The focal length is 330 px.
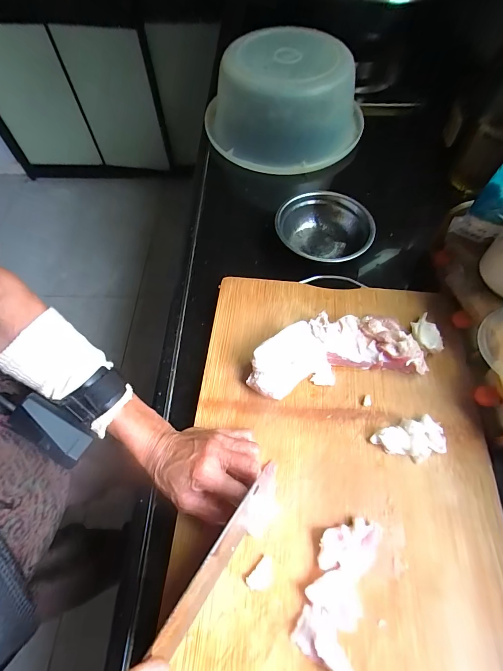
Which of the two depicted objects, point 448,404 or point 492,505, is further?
point 448,404

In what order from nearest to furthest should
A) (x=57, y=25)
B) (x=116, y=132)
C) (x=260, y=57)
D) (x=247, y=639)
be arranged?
(x=247, y=639) < (x=260, y=57) < (x=57, y=25) < (x=116, y=132)

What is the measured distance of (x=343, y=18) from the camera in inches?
24.98

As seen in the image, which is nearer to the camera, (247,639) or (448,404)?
(247,639)

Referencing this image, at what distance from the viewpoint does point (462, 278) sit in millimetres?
431

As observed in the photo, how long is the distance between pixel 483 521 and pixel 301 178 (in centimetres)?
61.1

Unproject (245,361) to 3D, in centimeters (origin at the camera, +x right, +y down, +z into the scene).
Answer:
(-0.8, 3.3, 41.7)

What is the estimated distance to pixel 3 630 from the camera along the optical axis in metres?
0.248

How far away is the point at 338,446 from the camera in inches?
14.52

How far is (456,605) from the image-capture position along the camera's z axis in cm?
29.7

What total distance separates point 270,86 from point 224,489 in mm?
650

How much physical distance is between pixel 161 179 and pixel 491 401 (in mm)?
1745

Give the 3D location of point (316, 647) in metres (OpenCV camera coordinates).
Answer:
(0.054, 0.261, 0.273)

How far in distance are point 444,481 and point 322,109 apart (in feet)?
1.971

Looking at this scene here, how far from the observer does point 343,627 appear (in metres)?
0.280

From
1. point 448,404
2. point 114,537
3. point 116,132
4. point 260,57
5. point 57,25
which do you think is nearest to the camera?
point 448,404

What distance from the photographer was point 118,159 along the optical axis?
1.738 metres

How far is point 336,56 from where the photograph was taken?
0.617 metres

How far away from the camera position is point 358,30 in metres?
0.661

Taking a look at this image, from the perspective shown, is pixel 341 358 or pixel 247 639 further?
pixel 341 358

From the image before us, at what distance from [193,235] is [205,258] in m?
0.041

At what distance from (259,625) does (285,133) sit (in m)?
0.733

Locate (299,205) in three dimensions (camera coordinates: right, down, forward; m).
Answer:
(0.081, -0.219, 0.552)
